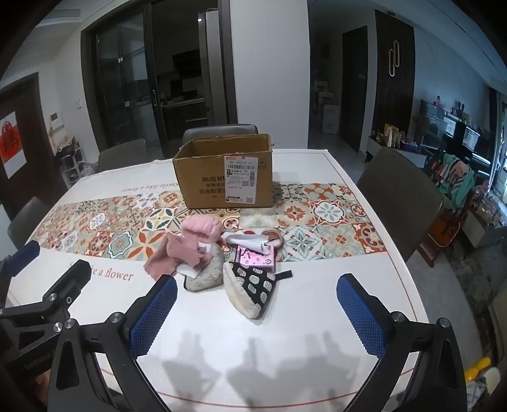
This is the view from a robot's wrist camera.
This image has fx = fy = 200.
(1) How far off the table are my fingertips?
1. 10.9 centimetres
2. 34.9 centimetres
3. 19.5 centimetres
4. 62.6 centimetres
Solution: 3
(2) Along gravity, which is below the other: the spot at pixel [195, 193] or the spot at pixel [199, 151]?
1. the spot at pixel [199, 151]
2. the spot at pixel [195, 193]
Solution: 2
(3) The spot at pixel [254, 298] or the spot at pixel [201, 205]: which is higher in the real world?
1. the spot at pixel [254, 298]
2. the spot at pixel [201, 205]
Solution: 1
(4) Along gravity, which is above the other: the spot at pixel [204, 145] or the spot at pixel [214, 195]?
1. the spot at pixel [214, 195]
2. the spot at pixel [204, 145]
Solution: 2
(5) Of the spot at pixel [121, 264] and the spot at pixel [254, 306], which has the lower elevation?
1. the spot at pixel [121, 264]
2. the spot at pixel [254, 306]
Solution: 1
